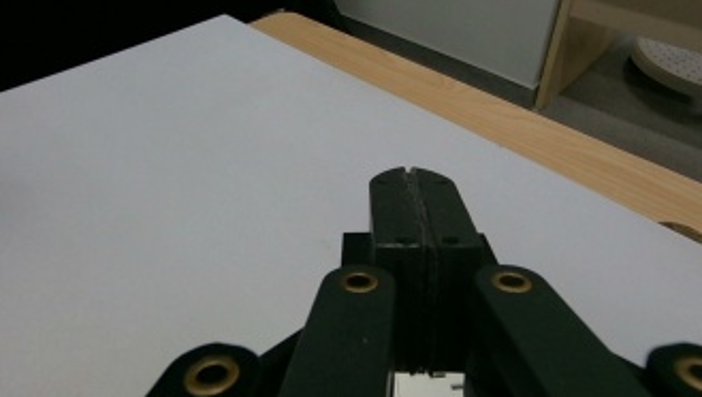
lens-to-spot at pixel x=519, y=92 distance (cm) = 153.0
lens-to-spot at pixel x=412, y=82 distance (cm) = 50.1
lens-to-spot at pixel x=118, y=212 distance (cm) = 33.8
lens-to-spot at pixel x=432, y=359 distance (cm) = 8.2
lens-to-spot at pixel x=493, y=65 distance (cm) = 153.9
